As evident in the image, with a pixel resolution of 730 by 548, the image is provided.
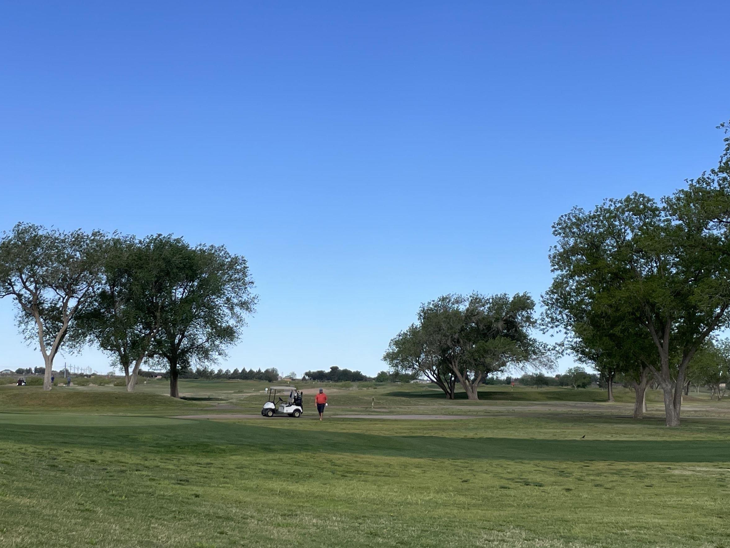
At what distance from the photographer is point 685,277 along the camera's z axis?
164ft

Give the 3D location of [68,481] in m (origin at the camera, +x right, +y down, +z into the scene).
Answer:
(-6.13, 4.29, 15.40)

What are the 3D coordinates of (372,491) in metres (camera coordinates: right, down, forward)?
(0.16, 5.36, 18.79)

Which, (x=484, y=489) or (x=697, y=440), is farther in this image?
(x=697, y=440)

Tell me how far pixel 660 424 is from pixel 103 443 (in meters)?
43.1

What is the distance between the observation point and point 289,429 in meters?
33.8

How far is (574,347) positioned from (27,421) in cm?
5265

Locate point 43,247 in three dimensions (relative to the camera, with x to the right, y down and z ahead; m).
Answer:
(-31.43, -2.55, 72.40)

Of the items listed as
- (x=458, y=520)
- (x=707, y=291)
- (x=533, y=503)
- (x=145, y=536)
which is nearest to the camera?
(x=145, y=536)

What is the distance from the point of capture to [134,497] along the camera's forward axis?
14.8 metres

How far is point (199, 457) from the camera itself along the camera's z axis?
22.4 meters

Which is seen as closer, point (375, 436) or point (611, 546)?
point (611, 546)

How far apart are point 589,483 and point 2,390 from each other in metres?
63.6

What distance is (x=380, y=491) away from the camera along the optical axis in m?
18.9

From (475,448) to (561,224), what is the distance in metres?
30.2

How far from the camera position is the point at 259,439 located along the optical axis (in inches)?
1125

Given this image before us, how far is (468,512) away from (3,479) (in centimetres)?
951

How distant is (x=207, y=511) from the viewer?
14.4 meters

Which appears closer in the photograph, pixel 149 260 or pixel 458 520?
pixel 458 520

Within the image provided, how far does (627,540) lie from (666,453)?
19.8 m

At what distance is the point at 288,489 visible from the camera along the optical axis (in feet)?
59.7

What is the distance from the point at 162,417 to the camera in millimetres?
40398

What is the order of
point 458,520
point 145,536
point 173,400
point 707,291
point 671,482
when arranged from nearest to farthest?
point 145,536, point 458,520, point 671,482, point 707,291, point 173,400
